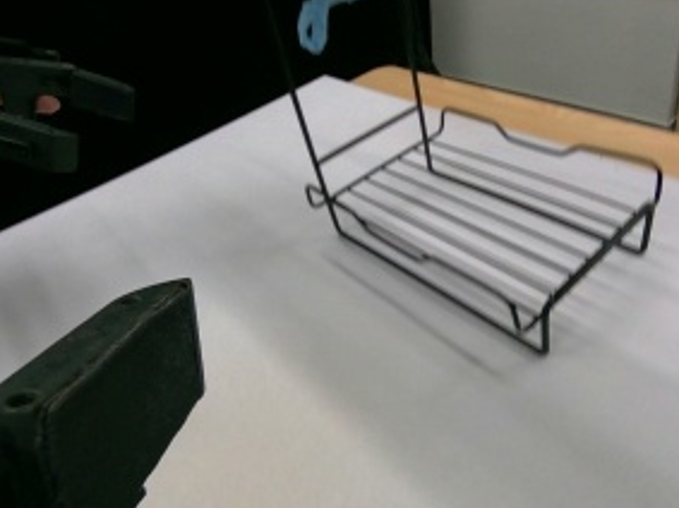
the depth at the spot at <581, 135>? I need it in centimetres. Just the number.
47.3
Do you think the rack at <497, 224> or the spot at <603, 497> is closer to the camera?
spot at <603, 497>
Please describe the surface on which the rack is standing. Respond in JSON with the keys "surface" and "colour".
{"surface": "flat tabletop or sheet", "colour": "white"}
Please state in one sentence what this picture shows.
The picture shows a black wire rack standing on a white surface, with dark gripper fingers visible at the left and a dark background behind.
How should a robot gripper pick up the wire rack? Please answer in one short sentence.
It should close its jaws gently around a sturdy wire of the frame and lift slowly to avoid tipping or bending it.
